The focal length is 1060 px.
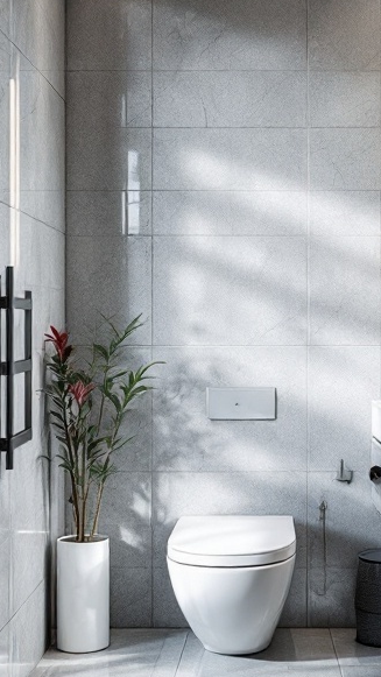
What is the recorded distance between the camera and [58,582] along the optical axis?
11.6 feet

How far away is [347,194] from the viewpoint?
3.76 m

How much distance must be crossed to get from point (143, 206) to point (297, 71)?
0.73 metres

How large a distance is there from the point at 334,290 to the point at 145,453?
894 mm

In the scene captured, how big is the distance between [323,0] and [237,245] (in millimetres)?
923

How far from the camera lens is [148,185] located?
12.5 feet

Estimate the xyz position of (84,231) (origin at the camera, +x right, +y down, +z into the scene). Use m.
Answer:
(-0.38, -0.39, 3.84)

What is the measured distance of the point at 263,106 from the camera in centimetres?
377

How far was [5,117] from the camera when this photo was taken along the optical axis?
2.93m

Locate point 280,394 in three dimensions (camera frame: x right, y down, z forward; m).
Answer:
(0.32, 0.20, 3.79)

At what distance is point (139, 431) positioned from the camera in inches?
150

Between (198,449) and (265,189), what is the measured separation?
3.14 ft

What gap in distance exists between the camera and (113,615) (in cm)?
384

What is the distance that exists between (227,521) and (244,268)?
89 centimetres

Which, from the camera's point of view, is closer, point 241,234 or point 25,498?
point 25,498

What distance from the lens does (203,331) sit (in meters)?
3.80

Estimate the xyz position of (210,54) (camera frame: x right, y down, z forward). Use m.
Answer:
(0.07, -1.01, 3.78)

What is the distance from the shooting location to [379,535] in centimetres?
378

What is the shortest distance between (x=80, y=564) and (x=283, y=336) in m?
1.05

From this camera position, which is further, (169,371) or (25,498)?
(169,371)
